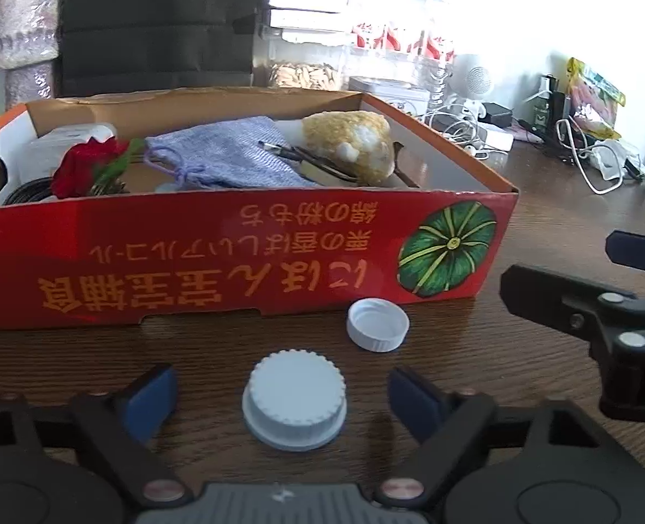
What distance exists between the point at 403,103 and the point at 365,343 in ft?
1.410

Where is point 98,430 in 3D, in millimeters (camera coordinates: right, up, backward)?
(-47, -36, -71)

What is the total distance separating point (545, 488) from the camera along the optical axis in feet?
0.177

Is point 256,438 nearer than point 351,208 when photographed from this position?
Yes

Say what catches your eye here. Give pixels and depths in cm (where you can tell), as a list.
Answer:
- red cardboard box [177, 278]: 16.8 cm
- large pale ribbed lid [294, 408]: 13.9 cm
- lilac pouch [226, 160]
- small white cap [378, 325]: 19.5 cm
- yellow plush toy [349, 144]: 26.5 cm

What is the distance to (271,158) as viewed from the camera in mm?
229

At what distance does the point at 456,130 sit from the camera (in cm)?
56.2

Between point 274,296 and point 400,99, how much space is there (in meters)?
0.426

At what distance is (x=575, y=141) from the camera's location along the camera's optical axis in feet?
2.135

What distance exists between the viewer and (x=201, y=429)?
142 millimetres

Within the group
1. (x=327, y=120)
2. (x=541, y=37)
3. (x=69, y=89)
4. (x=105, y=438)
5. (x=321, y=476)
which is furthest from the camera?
(x=541, y=37)

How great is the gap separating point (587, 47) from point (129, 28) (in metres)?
0.865

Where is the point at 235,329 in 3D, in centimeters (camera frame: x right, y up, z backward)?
(-4.1, -3.2, -18.8)

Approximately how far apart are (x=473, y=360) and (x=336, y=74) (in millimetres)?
427

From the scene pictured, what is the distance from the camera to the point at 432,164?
0.896 feet

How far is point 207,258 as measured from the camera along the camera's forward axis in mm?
166

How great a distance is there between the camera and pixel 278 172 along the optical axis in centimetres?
21.1

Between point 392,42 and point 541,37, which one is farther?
point 541,37
